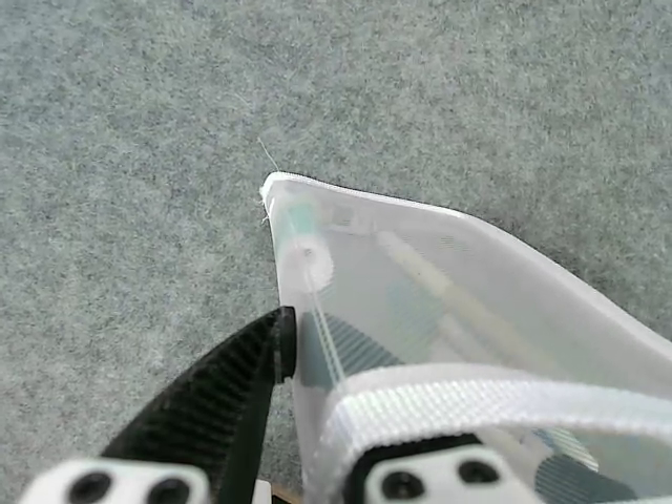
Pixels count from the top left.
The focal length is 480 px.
Operator: Please tell me the depth of pixel (366, 30) as seen from the camera. Give it in centimetres. Reply in plain English.
Robot: About 27.9 centimeters.
Operator: Depth-wise, how much farther is pixel (643, 111) than pixel (86, 421) (centimetres)? Reply in plain English.
Robot: About 4.3 centimeters.
Operator: Please report the distance between the lens and pixel (389, 408). Give it in centimetres. Reply in plain English.
Robot: 8.7 centimeters, roughly.
